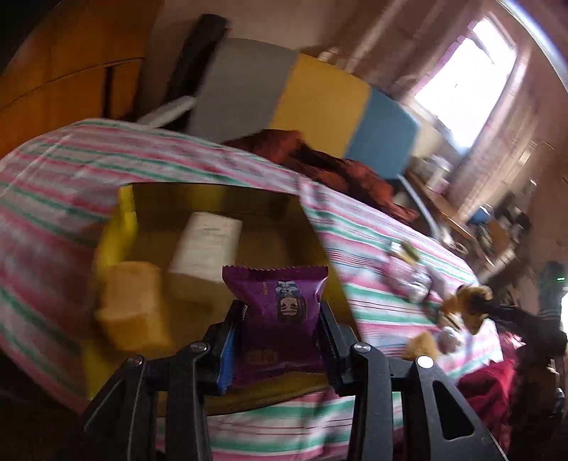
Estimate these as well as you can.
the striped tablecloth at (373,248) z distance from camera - 43 cm.
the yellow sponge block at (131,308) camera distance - 15 cm.
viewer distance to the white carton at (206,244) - 22 cm.
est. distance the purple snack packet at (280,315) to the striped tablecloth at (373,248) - 39 cm.
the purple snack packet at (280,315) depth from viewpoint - 10 cm.
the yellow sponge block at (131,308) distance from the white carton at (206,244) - 10 cm.
